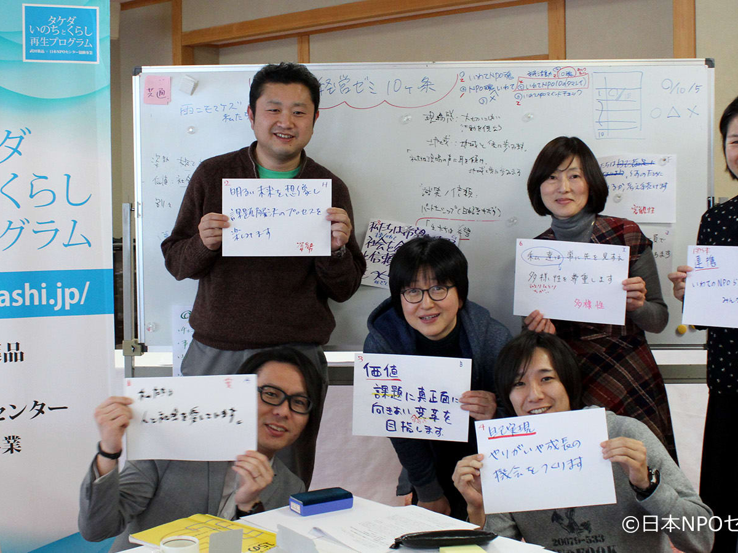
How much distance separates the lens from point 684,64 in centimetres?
275

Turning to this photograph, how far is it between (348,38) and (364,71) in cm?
276

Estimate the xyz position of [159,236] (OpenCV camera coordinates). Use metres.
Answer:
(-0.83, -0.16, 2.73)

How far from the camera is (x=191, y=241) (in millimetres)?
2238

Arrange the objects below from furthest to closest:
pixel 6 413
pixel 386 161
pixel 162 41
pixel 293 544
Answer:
pixel 162 41 > pixel 386 161 > pixel 6 413 > pixel 293 544

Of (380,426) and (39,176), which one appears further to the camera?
(39,176)

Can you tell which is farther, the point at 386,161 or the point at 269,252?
the point at 386,161

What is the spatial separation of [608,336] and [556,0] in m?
2.98

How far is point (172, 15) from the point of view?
19.3ft

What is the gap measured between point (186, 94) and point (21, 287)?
0.97 metres

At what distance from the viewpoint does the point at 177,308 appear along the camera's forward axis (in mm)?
2748

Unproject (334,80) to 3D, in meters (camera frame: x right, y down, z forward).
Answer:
(-0.14, -0.76, 2.72)

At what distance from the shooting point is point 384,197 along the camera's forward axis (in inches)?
108

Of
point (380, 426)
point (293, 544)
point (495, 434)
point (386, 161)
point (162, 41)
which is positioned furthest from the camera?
point (162, 41)

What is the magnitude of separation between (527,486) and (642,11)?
12.3ft

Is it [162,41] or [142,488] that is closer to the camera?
[142,488]

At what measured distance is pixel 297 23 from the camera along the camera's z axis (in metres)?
5.28

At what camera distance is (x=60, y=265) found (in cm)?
234

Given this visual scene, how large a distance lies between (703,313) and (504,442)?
995 mm

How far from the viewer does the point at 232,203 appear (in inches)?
85.5

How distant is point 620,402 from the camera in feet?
7.22

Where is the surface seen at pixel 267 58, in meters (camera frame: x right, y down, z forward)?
(-0.83, -1.78, 5.66)

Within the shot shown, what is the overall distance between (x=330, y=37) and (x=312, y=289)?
140 inches
